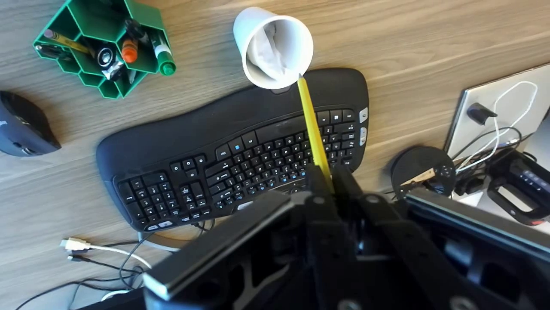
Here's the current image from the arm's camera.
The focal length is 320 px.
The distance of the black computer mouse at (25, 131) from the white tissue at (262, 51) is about 31.9 cm.
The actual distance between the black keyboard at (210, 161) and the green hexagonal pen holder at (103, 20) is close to 25.0 cm.
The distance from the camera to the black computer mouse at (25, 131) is 40.3 cm.
